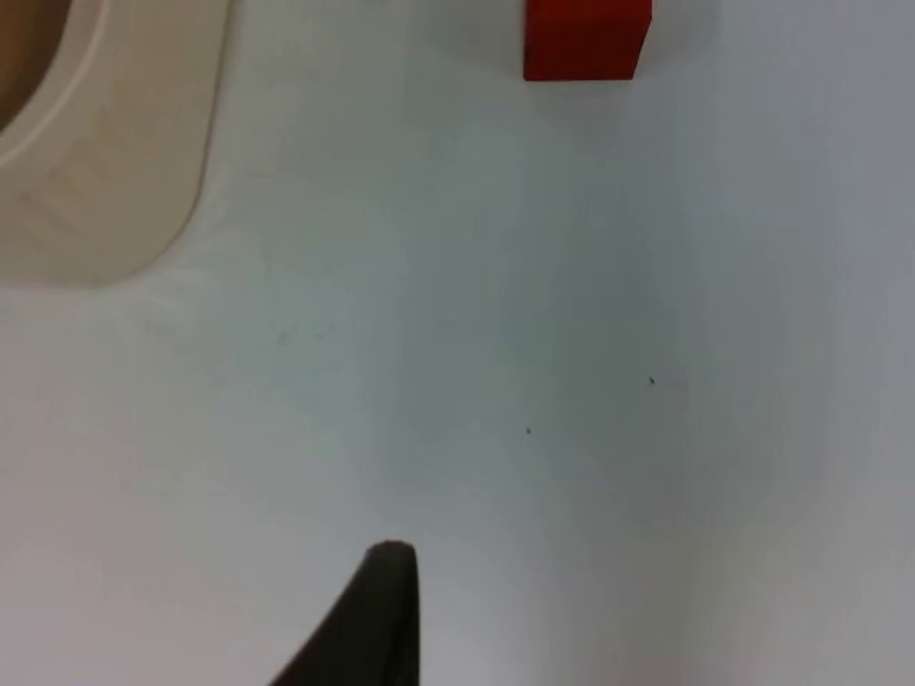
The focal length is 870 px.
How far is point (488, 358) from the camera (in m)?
0.378
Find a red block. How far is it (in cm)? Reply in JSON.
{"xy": [576, 39], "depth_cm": 36.3}
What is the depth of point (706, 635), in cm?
35.2
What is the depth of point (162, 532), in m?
0.371
